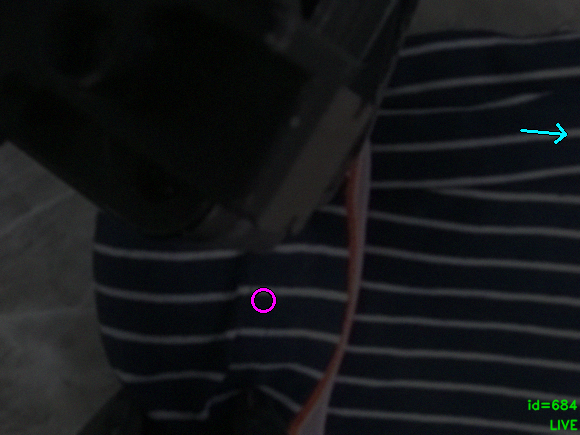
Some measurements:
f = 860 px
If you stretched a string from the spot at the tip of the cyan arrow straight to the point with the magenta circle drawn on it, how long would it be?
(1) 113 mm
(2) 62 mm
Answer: 2
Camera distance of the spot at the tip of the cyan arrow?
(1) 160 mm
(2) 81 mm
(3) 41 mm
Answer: 1
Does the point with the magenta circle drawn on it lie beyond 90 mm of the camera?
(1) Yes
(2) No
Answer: 1
